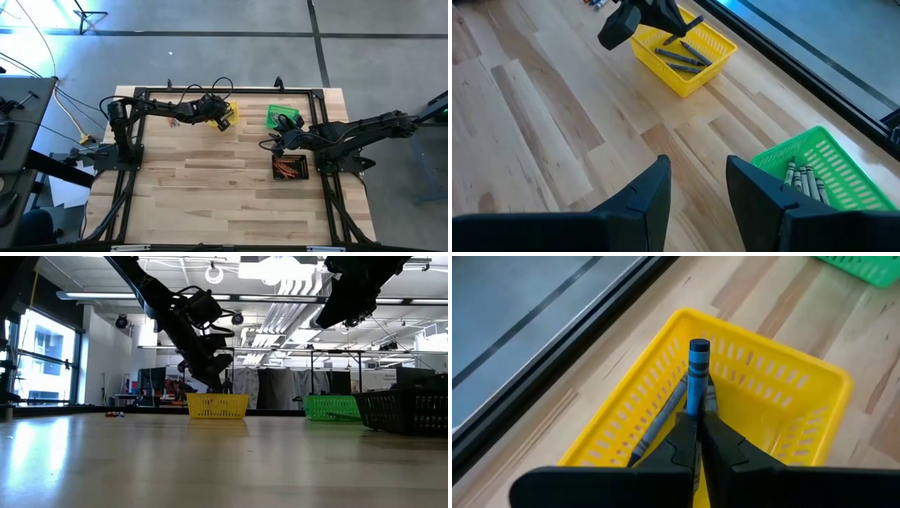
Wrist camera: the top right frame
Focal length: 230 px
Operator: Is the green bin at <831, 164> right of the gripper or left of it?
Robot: right
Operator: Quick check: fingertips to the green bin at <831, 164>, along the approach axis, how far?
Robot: 15.3 cm
